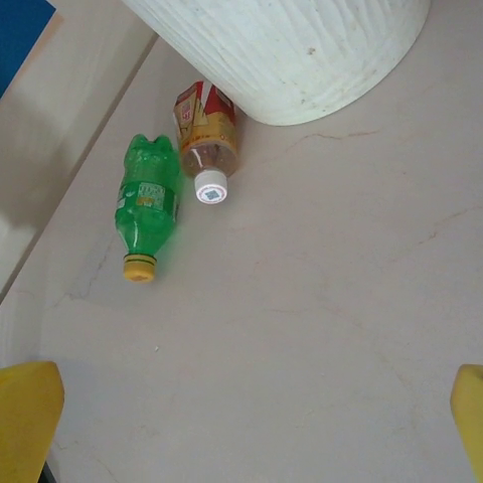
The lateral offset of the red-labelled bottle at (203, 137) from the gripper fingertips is 5.0 centimetres left.
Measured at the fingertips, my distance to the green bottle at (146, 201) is 32.6 centimetres.
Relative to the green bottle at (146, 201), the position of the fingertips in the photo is lower.
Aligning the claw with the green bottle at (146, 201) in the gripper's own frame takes 10.9 centimetres left and 6.9 centimetres down.
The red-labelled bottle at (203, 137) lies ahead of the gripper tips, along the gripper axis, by 30.9 centimetres.
